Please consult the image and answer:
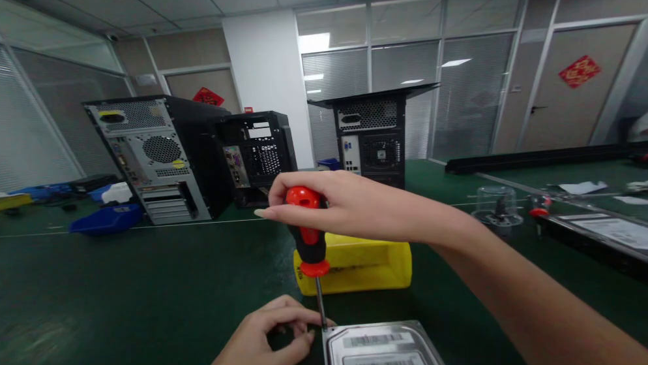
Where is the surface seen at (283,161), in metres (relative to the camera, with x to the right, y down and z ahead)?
(-0.116, -0.081, 0.567)

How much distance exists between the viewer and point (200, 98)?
288.0 centimetres

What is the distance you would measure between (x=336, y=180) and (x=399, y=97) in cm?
44.5

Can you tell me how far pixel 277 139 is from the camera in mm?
522

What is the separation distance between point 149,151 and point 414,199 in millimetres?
595

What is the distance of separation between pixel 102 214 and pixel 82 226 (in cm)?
6.2

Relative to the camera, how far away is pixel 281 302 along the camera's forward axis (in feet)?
0.79

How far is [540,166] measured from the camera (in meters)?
0.85

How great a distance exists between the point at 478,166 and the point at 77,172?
4076mm

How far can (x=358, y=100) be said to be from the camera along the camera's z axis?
48.3 cm

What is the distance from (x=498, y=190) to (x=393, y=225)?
1.378ft

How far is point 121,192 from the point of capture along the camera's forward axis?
2.522 feet

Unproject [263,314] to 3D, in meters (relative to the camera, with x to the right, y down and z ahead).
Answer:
(-0.063, 0.179, 0.215)

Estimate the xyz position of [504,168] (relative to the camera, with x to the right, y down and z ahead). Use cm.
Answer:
(70.5, -7.7, 85.7)

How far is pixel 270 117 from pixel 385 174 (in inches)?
14.31

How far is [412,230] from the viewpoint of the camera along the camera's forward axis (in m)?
0.12

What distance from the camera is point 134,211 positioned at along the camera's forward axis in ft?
1.75

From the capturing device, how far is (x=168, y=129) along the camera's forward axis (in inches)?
17.32
